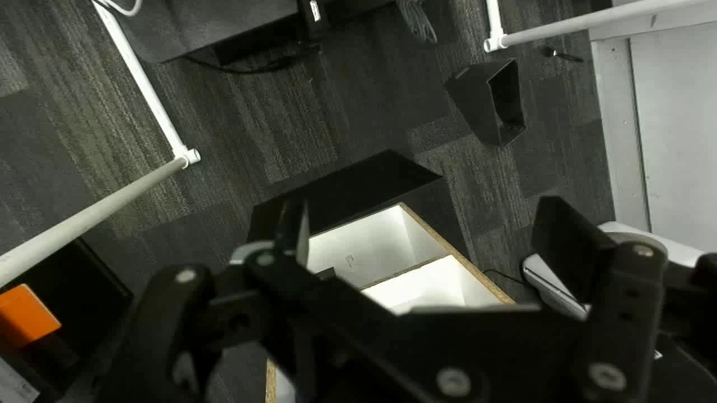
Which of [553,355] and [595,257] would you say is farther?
[595,257]

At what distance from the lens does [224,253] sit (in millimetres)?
1434

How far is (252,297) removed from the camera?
111 mm

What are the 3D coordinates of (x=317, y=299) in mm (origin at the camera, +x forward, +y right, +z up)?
(90, -9, -21)

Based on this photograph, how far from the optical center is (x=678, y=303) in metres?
0.113

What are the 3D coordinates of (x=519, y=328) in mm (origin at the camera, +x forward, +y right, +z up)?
(89, 34, -27)

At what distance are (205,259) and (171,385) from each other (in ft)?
4.779

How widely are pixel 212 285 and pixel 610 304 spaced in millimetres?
93

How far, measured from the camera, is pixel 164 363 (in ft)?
0.251

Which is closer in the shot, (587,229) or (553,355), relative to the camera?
(553,355)

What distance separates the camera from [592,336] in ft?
0.247

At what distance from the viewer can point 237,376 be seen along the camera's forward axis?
156.6cm

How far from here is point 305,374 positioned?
10.1cm

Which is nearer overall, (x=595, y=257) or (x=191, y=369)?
(x=191, y=369)

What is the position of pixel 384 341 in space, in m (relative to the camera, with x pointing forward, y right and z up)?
(0.075, 0.004, -0.025)

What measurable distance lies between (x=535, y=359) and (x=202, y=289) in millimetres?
76

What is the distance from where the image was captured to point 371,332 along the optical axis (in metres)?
0.079

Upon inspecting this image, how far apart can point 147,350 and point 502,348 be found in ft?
0.230

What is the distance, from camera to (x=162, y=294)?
97 millimetres

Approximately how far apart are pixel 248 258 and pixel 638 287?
9.6cm
